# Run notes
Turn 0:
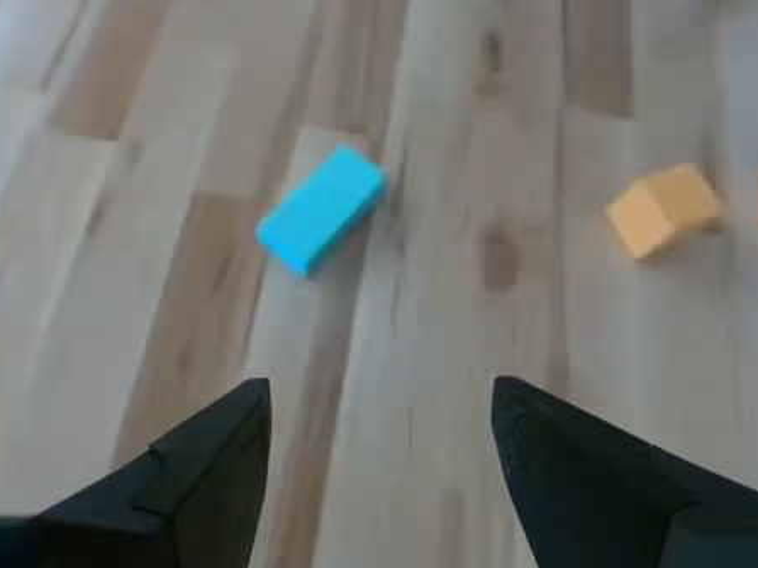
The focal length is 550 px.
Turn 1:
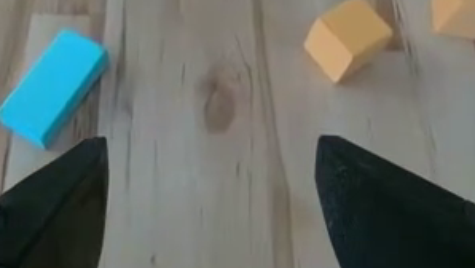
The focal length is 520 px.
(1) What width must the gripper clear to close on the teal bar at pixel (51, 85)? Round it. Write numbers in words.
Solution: Three centimetres.
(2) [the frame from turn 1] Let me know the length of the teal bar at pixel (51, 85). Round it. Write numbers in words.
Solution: Six centimetres.
